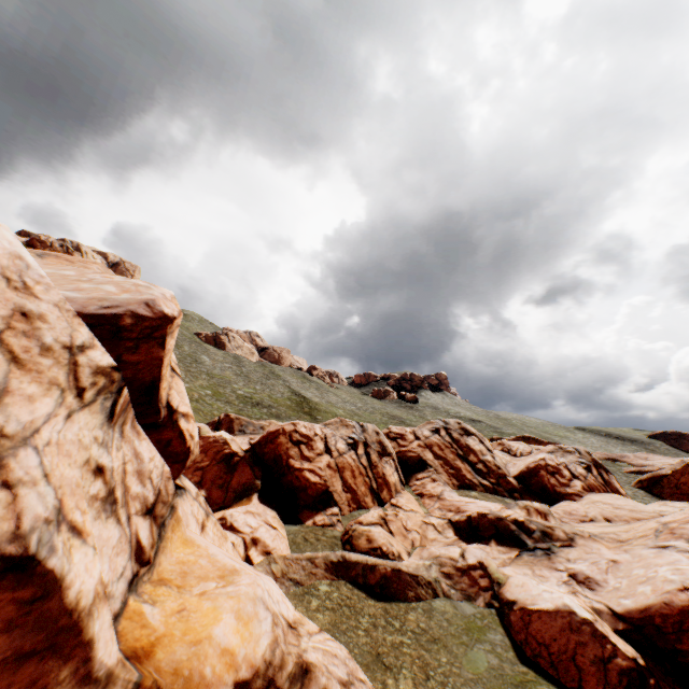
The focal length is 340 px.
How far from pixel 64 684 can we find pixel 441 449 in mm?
39940

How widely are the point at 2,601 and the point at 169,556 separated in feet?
17.6

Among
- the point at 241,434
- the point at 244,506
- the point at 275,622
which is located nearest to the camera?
the point at 275,622

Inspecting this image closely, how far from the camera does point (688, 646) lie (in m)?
15.1

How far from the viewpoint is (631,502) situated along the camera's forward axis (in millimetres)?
34938

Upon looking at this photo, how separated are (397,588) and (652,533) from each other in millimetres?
17631

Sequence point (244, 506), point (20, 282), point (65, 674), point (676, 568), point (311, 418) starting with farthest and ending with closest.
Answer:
point (311, 418) → point (244, 506) → point (676, 568) → point (20, 282) → point (65, 674)

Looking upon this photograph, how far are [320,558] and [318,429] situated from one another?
12.9 meters

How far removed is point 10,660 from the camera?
16.3 ft

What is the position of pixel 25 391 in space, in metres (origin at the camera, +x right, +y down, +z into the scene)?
(-5.92, 0.87, 6.39)

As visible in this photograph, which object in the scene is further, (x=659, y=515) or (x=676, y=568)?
(x=659, y=515)

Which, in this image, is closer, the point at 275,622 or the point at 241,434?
the point at 275,622

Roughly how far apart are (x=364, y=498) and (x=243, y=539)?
12.1 m

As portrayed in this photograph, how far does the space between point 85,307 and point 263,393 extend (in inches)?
2116

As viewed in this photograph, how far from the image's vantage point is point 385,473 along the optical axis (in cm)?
3272

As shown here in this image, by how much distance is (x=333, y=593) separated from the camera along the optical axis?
18.7 m

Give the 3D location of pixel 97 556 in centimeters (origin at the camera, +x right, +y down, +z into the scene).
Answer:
(-483, 413, 673)

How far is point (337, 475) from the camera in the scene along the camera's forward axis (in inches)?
1145

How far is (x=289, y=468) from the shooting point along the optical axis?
2817 centimetres

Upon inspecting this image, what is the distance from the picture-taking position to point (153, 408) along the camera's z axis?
13250 mm

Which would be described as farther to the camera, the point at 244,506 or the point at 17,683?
the point at 244,506

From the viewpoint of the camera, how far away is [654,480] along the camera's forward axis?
4800 cm

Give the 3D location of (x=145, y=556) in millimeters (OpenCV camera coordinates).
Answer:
(-5162, 5498, 8953)
